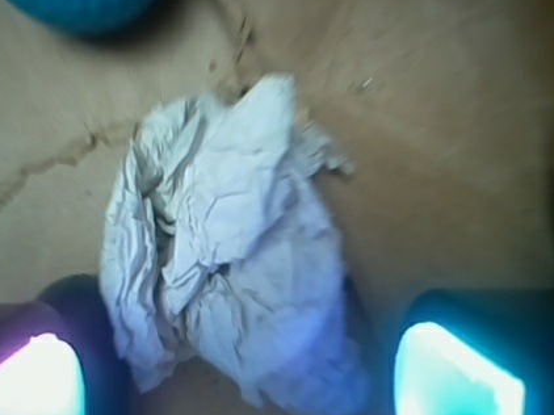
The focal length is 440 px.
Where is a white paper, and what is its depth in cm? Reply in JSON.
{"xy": [222, 267], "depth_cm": 7.2}
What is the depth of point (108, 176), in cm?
10.4
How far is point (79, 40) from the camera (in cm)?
10.6
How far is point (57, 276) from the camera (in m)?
0.102
